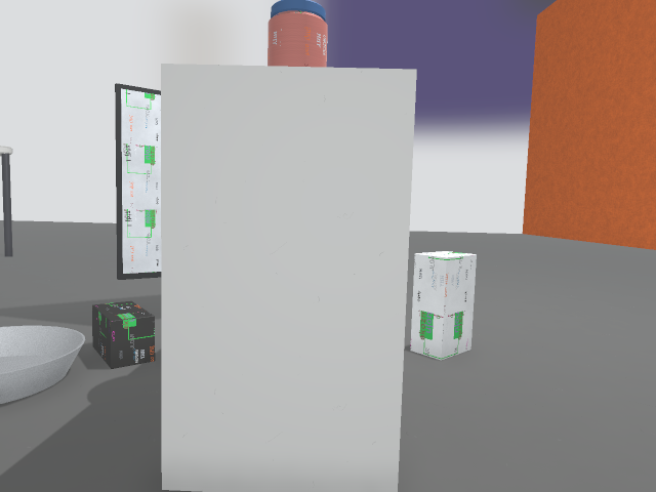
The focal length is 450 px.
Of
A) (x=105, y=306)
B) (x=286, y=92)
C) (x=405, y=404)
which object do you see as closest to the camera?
(x=286, y=92)

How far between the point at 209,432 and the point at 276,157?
24.1 cm

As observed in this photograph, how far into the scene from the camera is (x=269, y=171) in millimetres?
367

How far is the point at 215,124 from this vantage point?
36.5cm

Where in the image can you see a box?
(123, 333)

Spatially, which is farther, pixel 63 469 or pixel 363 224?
pixel 63 469

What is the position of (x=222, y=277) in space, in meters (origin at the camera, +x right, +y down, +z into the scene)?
(-0.088, 0.026, 0.376)

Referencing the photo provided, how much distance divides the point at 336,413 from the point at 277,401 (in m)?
0.052

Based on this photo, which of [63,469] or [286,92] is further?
[63,469]

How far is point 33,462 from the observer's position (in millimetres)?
428

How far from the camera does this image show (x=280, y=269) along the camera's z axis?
1.226ft

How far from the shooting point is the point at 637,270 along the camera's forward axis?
2.100 m

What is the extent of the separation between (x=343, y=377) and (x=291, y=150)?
19.5 cm

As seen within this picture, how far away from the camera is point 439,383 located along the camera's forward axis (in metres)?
0.652

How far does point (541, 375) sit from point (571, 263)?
1.821 m

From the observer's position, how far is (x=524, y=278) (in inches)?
68.06

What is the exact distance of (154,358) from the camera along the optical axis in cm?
70.9

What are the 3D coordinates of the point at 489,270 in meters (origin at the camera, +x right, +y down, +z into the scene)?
(0.697, 0.104, 1.940)
